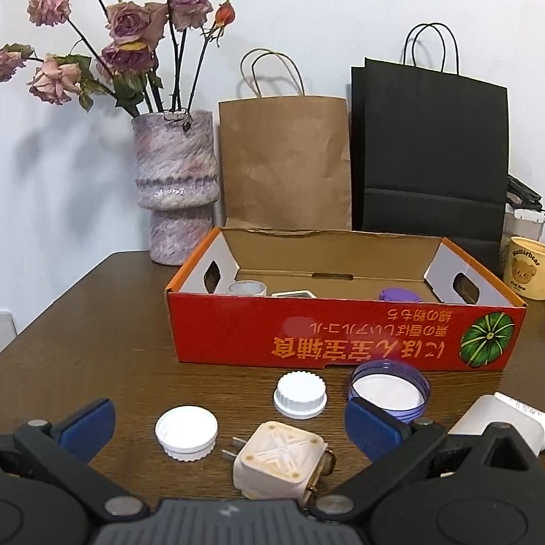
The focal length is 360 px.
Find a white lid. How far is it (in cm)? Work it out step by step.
Pixel: (300, 391)
Edge pixels: (273, 395), (326, 395)
Span in the image = 326 - 273 = 53 px
Actual span ≈ 3.9 cm
Distance from the camera = focal length · actual span / span in the image = 360 · 3.9 / 53 = 26.5 cm
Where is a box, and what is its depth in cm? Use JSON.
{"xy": [467, 322], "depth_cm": 25.9}
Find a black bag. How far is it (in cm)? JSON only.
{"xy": [429, 134], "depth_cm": 42.1}
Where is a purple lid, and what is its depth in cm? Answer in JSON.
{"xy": [400, 291], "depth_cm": 40.6}
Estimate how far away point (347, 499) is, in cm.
6.1
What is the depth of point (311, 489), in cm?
17.0
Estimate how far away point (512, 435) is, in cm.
7.6
